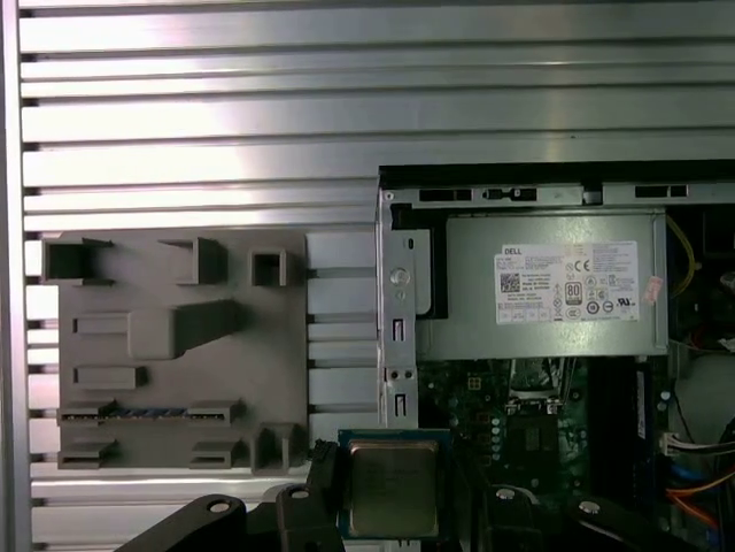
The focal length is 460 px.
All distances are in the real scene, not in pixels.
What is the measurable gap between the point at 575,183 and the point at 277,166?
0.845 ft

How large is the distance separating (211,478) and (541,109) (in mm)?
438

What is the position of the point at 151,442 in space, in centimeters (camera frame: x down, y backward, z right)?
(14.1, -39.5, -19.1)

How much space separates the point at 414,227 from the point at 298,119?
223 millimetres

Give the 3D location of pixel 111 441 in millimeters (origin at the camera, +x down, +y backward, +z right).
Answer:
(140, -394, -224)

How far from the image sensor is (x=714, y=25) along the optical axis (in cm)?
40.0

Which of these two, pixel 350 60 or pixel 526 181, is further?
pixel 350 60

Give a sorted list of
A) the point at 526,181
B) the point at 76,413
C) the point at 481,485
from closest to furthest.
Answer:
the point at 481,485, the point at 526,181, the point at 76,413

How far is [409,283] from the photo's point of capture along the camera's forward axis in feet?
0.75

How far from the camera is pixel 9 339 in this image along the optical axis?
0.41 m

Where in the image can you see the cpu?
(393,489)

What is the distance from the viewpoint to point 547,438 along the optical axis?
1.252 ft

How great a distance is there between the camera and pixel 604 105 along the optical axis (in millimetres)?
400

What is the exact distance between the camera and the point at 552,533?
0.336 ft

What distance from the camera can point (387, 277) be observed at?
22.9cm

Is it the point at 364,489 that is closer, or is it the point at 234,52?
the point at 364,489

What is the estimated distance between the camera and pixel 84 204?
40.4 centimetres

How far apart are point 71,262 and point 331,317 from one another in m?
0.23
